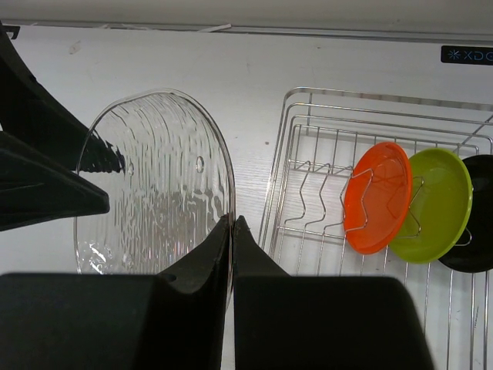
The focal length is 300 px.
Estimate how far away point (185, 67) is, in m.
0.582
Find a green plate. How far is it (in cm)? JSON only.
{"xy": [442, 203], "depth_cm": 35.7}
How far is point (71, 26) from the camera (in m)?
0.648
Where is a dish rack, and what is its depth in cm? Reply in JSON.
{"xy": [329, 127], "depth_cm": 51.2}
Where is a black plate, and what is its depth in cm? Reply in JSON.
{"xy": [473, 257], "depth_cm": 35.3}
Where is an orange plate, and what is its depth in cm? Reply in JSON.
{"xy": [380, 181], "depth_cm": 39.7}
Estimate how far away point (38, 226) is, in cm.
55.3
